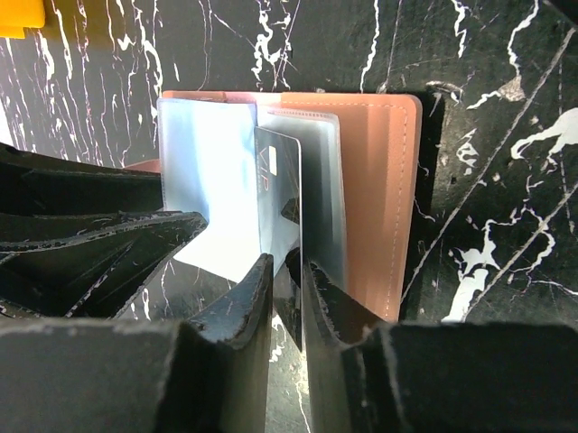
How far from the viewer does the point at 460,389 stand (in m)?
0.031

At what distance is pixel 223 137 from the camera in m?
0.169

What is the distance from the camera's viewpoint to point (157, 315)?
320mm

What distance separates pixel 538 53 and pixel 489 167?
32 millimetres

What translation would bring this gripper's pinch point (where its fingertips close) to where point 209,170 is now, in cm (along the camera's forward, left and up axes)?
(3.2, 4.1, 4.5)

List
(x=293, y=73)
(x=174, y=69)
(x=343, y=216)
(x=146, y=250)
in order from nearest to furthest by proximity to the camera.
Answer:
(x=343, y=216) → (x=293, y=73) → (x=146, y=250) → (x=174, y=69)

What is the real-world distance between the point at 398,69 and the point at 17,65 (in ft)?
1.530

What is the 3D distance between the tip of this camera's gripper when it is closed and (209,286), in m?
0.108

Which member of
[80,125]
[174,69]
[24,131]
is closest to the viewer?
[174,69]

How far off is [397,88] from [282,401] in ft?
0.627

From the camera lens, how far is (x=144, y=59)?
0.217 m

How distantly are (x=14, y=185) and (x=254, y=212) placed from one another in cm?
11.0

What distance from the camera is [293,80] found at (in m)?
0.146

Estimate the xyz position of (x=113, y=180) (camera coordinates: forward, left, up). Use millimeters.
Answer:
(185, 94, 21)

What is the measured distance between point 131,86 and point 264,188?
0.476 ft

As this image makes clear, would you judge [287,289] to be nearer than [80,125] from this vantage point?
Yes

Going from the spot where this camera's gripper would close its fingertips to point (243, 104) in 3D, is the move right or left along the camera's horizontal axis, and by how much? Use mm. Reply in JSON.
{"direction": "left", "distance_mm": 20}

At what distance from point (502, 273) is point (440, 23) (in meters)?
0.079

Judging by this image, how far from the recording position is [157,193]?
20.5 centimetres

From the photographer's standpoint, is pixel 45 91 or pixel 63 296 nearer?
pixel 63 296

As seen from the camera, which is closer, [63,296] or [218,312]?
[218,312]

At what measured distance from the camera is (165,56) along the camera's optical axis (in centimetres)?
20.2

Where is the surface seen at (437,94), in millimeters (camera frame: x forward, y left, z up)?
(110, -45, 39)

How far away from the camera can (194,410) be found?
0.040 metres

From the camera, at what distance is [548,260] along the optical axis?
102 mm

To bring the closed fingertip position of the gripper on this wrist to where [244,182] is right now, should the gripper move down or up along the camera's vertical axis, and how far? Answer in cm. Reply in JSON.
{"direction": "up", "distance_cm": 3.7}

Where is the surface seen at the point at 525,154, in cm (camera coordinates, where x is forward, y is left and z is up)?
(9.9, -6.6, 1.9)
